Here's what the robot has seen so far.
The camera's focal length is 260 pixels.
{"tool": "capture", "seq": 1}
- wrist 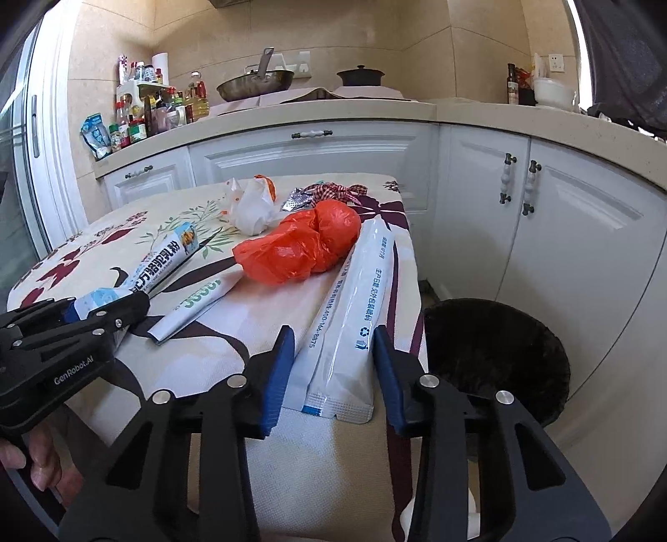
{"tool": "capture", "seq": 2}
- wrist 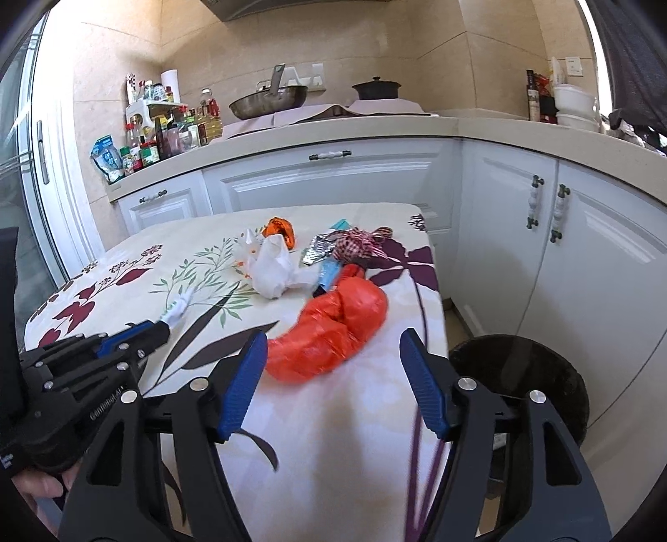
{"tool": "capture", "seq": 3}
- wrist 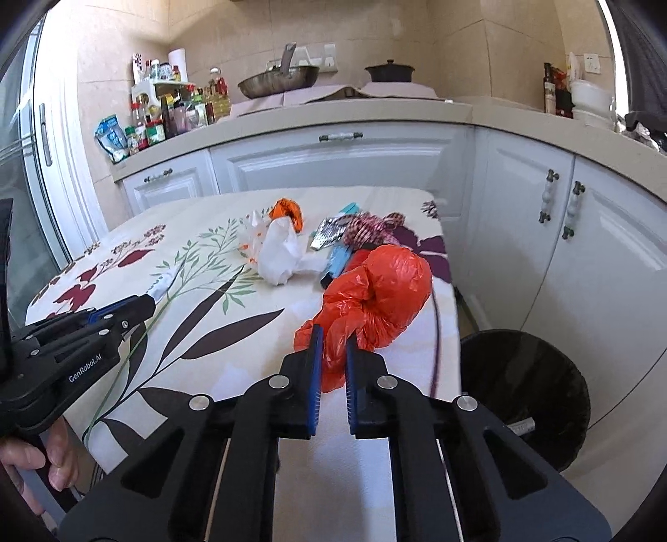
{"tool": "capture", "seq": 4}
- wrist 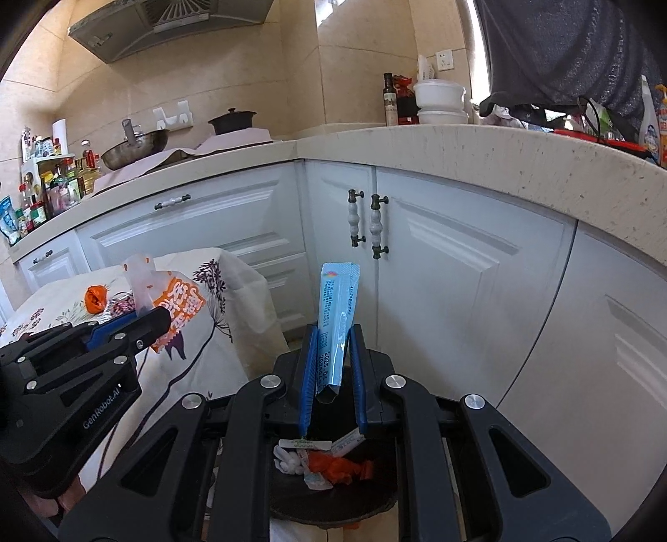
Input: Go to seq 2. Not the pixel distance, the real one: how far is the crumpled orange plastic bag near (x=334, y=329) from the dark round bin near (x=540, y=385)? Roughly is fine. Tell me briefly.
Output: Just about 17in.
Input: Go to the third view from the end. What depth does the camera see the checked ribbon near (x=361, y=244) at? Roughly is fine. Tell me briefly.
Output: The checked ribbon near (x=361, y=244) sits about 11in away.
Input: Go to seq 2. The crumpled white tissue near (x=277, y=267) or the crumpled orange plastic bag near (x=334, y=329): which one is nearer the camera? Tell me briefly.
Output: I'd say the crumpled orange plastic bag.
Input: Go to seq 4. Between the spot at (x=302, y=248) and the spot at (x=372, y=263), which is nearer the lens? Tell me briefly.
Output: The spot at (x=372, y=263), by the look of it.
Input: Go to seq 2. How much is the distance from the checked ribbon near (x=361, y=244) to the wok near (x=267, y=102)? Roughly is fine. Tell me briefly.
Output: The distance is about 30in.
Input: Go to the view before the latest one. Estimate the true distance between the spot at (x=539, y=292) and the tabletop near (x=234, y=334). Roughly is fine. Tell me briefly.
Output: roughly 24in
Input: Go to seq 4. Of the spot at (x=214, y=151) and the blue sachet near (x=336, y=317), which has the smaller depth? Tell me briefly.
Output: That would be the blue sachet near (x=336, y=317).
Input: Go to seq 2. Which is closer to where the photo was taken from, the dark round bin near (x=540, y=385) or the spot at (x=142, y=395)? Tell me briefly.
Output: Going with the spot at (x=142, y=395).
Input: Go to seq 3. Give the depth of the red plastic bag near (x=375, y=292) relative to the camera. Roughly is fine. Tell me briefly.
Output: The depth is 5in.
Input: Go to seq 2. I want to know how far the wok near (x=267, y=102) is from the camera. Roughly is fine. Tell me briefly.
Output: Maybe 29in.
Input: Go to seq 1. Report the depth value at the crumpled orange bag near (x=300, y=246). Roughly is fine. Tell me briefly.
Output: 6in.
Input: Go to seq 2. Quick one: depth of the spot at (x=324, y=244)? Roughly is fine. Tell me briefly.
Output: About 12in.
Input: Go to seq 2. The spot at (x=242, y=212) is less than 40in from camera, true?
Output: Yes.
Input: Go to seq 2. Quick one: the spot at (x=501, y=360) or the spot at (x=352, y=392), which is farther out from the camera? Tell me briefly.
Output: It would be the spot at (x=501, y=360).
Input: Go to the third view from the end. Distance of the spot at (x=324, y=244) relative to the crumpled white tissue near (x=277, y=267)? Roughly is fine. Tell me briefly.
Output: 4in or so.
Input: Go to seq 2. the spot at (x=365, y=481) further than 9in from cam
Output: No.
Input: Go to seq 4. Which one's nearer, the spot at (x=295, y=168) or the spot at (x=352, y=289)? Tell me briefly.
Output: The nearer one is the spot at (x=352, y=289).
